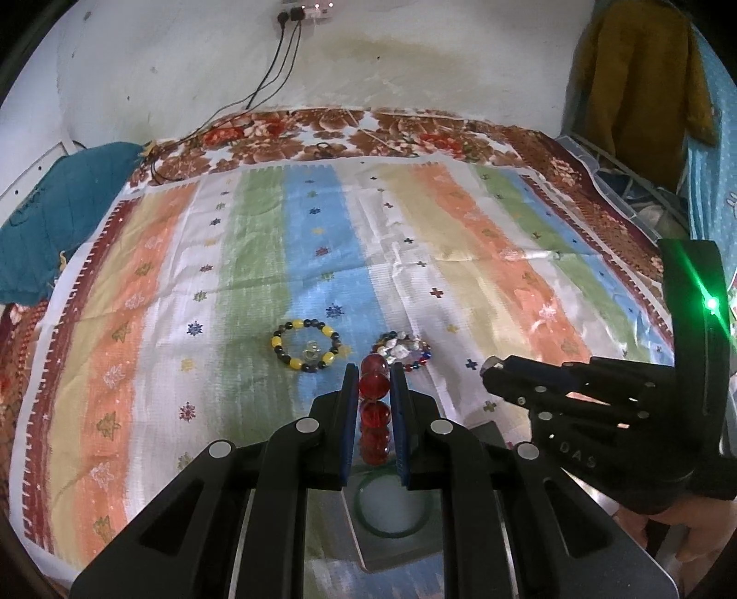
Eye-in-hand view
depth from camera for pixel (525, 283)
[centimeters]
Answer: ~42.7 cm.
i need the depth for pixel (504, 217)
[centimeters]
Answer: ~57.3 cm.
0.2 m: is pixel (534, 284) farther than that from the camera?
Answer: Yep.
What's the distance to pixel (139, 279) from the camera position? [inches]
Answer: ~13.7 in.
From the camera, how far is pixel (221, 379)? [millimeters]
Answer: ~273 mm.
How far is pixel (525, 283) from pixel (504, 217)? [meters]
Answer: ~0.222 m.
